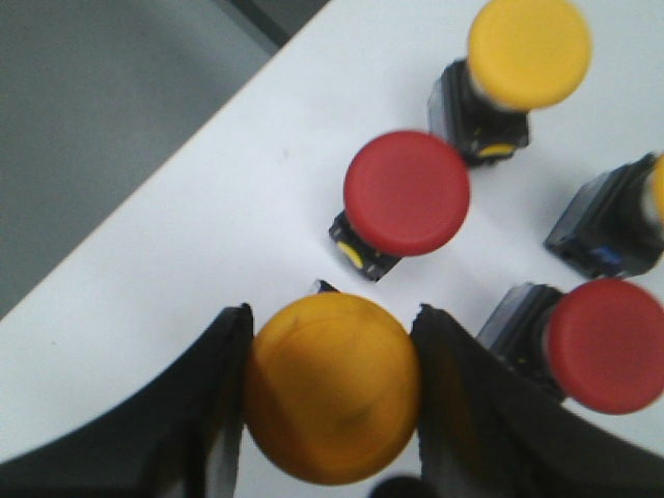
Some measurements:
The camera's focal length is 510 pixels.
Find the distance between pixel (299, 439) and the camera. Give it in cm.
Depth: 10.3 cm.
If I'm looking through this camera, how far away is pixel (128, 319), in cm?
Pixel (128, 319) sits about 21.6 cm away.
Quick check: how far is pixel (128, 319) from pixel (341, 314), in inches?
5.6 in or so.
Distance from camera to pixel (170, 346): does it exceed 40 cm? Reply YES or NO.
NO
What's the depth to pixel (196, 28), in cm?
It's 103.0 cm away.
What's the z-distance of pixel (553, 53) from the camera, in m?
Close to 0.159 m.
